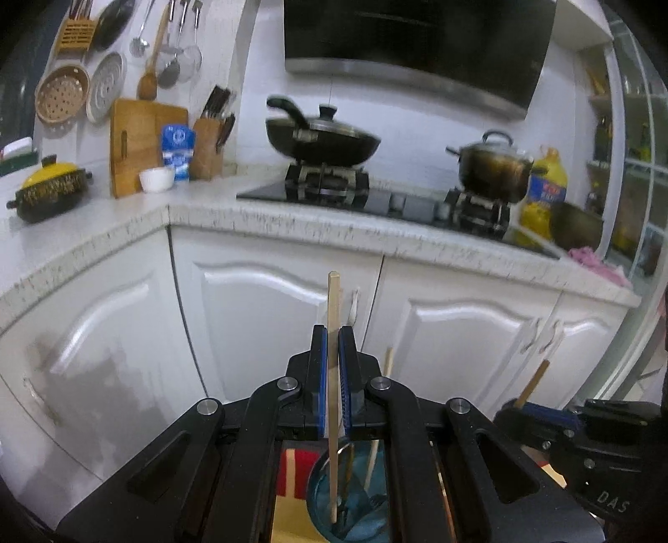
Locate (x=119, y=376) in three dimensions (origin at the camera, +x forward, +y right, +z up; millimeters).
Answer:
(347, -414, -202)

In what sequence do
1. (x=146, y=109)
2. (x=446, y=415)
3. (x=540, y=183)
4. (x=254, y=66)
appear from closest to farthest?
(x=446, y=415) < (x=146, y=109) < (x=540, y=183) < (x=254, y=66)

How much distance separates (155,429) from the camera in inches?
17.53

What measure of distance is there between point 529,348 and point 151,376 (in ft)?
2.985

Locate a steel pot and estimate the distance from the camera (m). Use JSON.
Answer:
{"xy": [495, 167], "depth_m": 0.520}

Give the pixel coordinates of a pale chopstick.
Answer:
(332, 317)

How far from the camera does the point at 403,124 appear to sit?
807mm

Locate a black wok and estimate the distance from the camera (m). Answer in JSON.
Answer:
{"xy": [324, 141], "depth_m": 0.525}

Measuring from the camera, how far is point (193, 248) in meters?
0.487

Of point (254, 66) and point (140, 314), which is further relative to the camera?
point (254, 66)

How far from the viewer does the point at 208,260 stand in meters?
0.494

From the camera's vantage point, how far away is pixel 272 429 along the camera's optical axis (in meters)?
0.060

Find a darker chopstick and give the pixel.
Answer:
[532, 382]

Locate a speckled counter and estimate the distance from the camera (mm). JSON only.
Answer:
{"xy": [292, 219], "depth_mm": 409}

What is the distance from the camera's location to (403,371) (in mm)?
551

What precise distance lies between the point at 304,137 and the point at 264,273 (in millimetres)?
310

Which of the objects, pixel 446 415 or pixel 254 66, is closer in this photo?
pixel 446 415

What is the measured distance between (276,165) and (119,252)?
727mm

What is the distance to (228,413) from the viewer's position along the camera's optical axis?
67 mm

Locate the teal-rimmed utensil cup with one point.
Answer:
(355, 526)

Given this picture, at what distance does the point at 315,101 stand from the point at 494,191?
0.699m

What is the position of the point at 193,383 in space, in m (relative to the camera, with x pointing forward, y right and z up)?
(0.651, -0.414, -0.334)

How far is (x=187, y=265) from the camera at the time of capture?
50.9 centimetres
